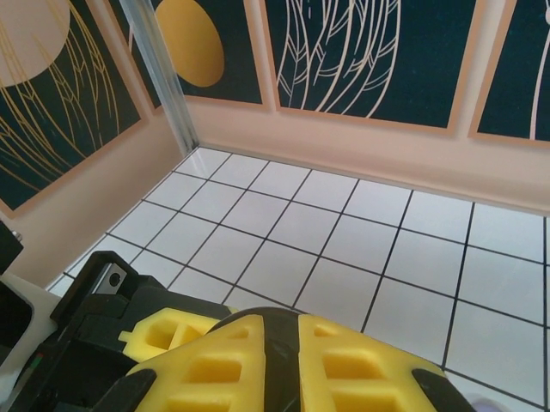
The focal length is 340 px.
The point at (502, 167) — depth? Use a full sentence.
From the viewpoint of this photo, the point at (502, 167) is 54.2 centimetres away.
The point at (75, 57) — depth? Use a full sentence.
From the viewpoint of this photo, the point at (75, 57) is 59.6 centimetres away.
The point at (366, 81) — depth? Use a full sentence.
From the viewpoint of this photo, the point at (366, 81) is 55.8 centimetres away.
The point at (84, 232) — depth? Use a full sentence.
From the viewpoint of this photo, the point at (84, 232) is 66.5 centimetres away.
The point at (219, 361) — depth? Use a full sentence.
From the viewpoint of this photo, the point at (219, 361) is 7.1 centimetres away.
